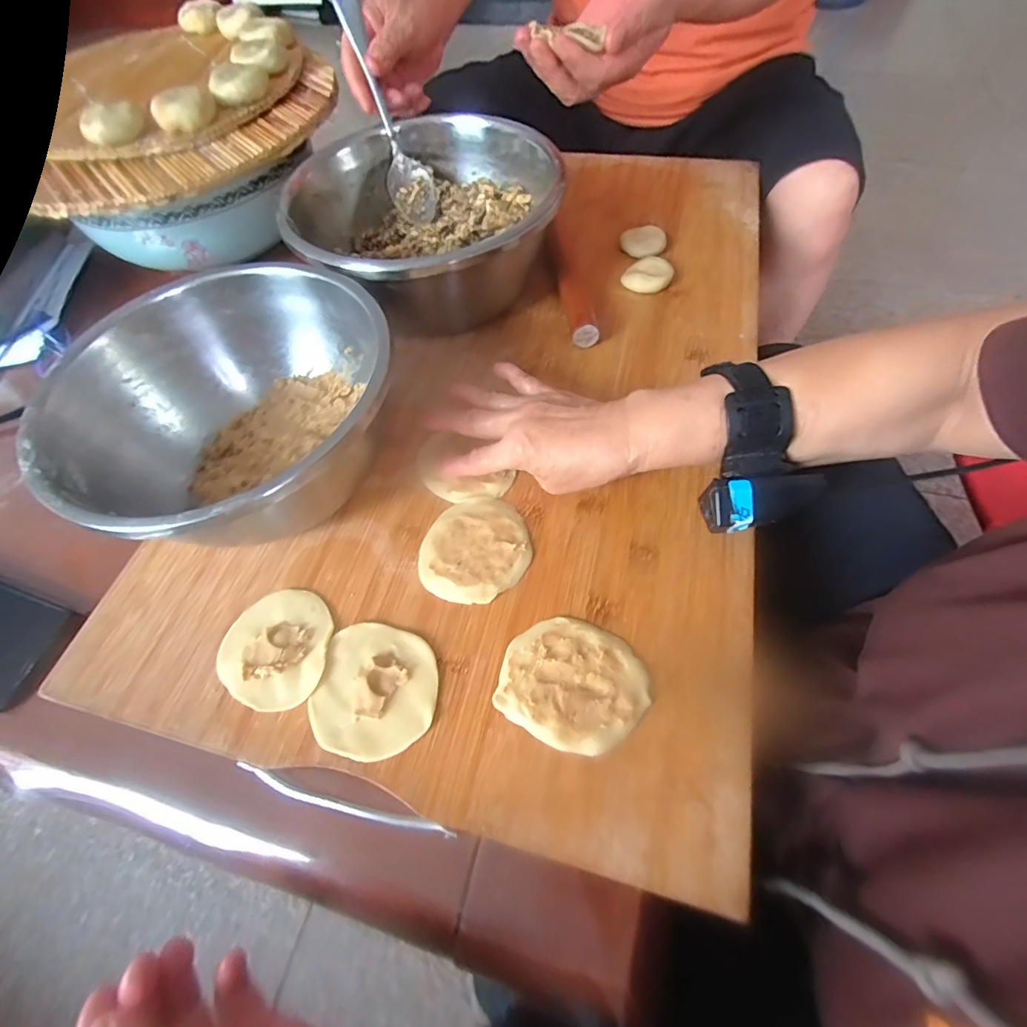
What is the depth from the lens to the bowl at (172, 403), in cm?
36.2
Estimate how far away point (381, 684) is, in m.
0.298
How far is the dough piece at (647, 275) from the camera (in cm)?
48.5
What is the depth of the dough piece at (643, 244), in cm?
51.9
